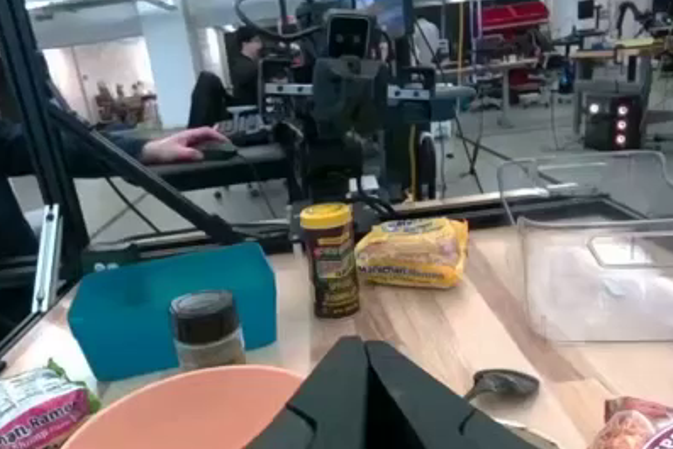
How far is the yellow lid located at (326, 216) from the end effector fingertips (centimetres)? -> 41.6 cm
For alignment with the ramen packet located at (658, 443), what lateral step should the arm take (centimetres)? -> 15.6 cm to the right
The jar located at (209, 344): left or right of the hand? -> left
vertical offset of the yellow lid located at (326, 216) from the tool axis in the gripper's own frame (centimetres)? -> 8.0 cm down
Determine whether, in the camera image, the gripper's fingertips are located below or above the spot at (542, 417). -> above
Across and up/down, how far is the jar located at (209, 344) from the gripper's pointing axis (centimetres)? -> 7.8 cm to the left, 11.3 cm down
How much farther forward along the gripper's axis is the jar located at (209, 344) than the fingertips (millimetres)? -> 216 mm
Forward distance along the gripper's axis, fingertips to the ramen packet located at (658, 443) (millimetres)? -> 123 mm
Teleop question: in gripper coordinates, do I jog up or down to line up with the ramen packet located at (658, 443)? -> down
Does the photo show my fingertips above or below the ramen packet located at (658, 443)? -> above
